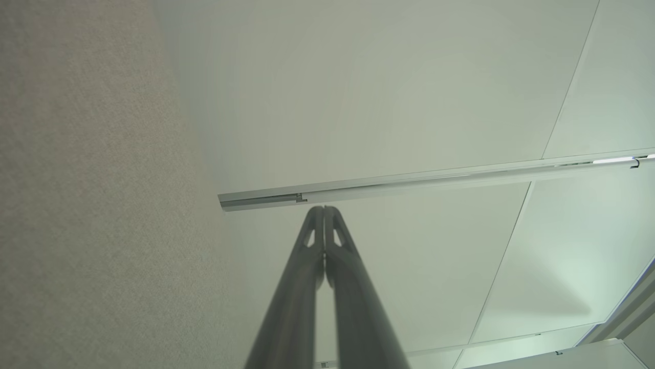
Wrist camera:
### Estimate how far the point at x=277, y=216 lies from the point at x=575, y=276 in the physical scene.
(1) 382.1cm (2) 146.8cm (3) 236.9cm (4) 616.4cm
(2) 146.8cm

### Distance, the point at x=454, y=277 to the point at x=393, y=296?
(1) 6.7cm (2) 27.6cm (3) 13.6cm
(2) 27.6cm

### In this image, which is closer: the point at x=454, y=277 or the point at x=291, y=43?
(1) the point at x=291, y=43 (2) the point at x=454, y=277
(1) the point at x=291, y=43

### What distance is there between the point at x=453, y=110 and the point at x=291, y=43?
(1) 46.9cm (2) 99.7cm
(1) 46.9cm

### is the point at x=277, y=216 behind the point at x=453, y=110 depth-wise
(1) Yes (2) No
(1) Yes

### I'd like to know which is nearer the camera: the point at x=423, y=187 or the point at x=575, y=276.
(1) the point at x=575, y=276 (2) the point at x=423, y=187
(2) the point at x=423, y=187

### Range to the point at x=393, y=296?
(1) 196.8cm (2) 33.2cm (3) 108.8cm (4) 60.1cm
(3) 108.8cm

